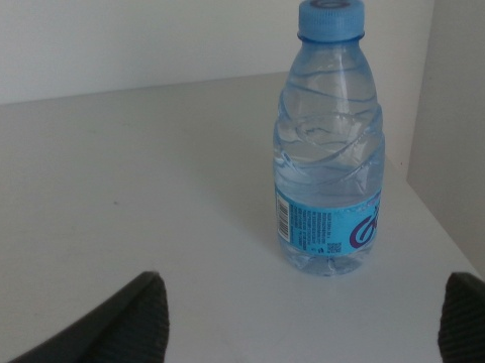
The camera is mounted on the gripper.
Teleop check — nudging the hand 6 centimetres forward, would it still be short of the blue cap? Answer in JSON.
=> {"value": true}
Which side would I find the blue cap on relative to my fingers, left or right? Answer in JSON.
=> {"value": "right"}
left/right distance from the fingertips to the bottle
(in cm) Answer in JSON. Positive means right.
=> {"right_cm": 1.8}
